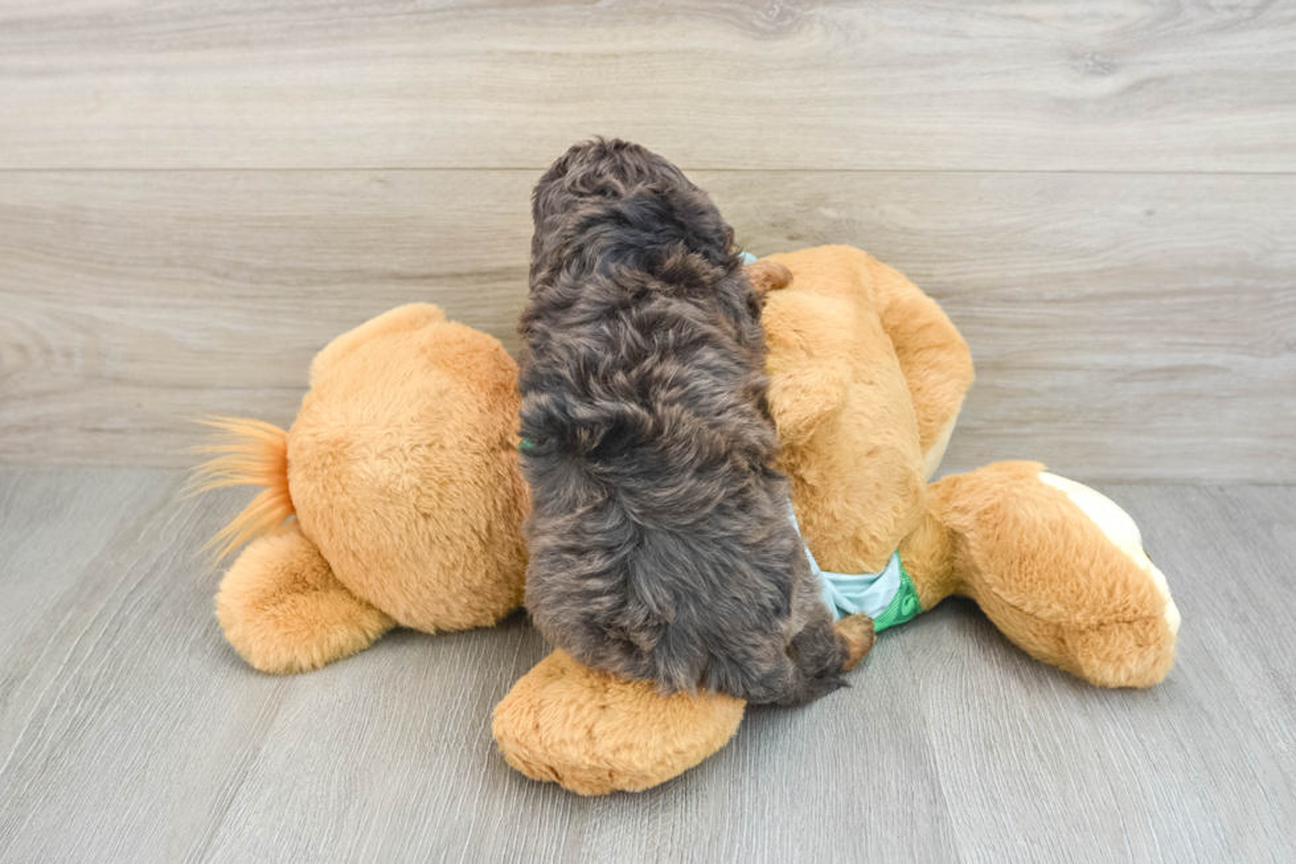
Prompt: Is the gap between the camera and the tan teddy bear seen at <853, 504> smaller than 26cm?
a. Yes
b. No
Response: b.

